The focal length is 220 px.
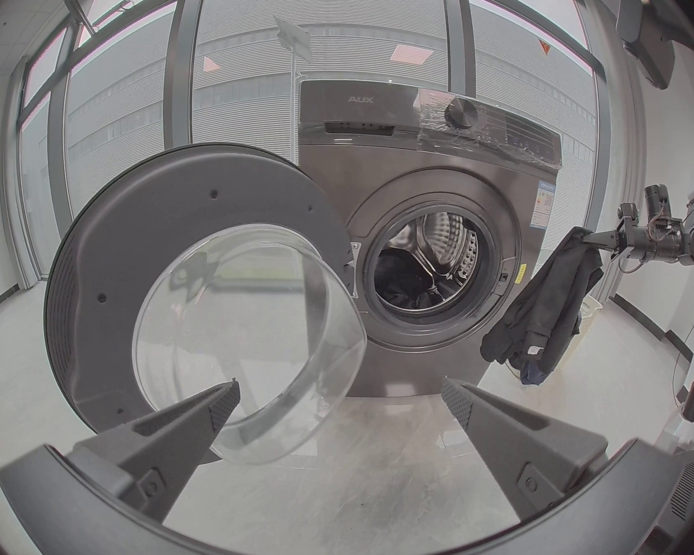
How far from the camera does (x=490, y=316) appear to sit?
51.4 centimetres

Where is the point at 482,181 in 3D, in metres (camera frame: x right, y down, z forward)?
(0.271, -0.190, 0.367)

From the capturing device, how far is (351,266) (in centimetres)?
39.9

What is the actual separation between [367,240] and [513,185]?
33.8cm

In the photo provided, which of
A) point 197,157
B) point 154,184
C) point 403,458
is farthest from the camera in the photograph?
point 403,458

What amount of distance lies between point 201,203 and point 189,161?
3.8 centimetres

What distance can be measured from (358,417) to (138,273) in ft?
2.210

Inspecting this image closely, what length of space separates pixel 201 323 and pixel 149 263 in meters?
0.080

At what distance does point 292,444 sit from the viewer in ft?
0.764

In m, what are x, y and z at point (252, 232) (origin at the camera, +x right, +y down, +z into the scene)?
(-0.098, -0.047, 0.208)

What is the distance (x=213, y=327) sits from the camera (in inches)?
7.82

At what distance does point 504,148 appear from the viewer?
0.323 m

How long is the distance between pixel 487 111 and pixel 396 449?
83.8 cm

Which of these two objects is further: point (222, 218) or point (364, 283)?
point (364, 283)

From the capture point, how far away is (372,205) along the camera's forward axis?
1.297ft

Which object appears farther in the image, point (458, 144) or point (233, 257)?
point (458, 144)

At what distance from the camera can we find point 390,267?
2.549ft

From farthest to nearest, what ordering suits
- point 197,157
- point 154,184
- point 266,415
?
point 266,415 → point 197,157 → point 154,184

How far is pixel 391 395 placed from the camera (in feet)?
2.129

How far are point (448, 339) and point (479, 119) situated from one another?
52.6 centimetres

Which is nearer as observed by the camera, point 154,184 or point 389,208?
point 154,184

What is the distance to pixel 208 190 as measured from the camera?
15.7 cm

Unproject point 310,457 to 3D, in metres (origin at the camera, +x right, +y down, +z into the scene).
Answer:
(-0.094, 0.489, 0.472)
